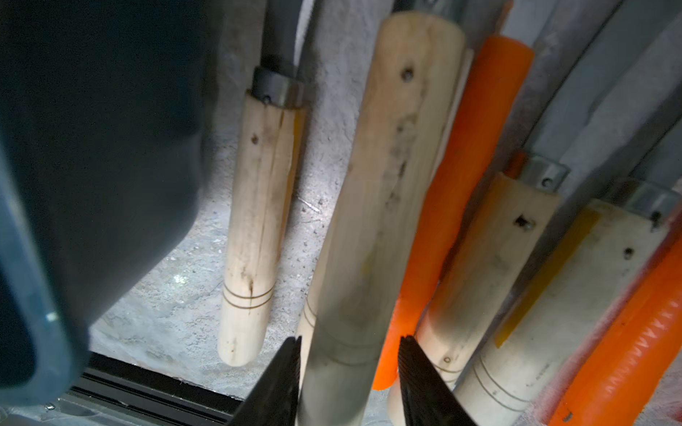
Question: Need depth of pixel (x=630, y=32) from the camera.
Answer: 6.6cm

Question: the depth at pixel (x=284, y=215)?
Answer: 9.7cm

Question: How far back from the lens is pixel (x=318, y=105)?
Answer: 9.1cm

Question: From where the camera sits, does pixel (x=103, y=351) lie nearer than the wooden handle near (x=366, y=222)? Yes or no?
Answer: No

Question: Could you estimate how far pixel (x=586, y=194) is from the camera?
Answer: 8.9cm

